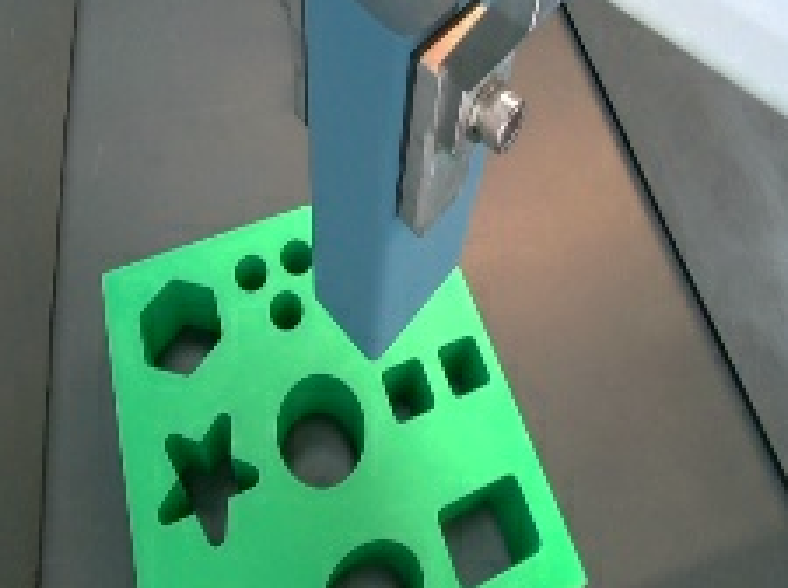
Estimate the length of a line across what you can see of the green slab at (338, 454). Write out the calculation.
Physical size ≈ 23.2 cm
Opposite edges: (128, 480), (524, 432)
Size in the image = √((524 - 128)² + (480 - 432)²) = 399 px
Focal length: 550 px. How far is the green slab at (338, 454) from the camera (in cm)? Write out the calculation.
Distance = focal length · physical size / size in the image = 550 · 23.2 / 399 = 32.0 cm
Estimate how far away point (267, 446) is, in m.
0.319
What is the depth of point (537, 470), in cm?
32.3
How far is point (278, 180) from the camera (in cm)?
46.1
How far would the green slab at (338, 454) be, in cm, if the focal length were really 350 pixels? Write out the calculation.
Distance = focal length · physical size / size in the image = 350 · 23.2 / 399 = 20.4 cm
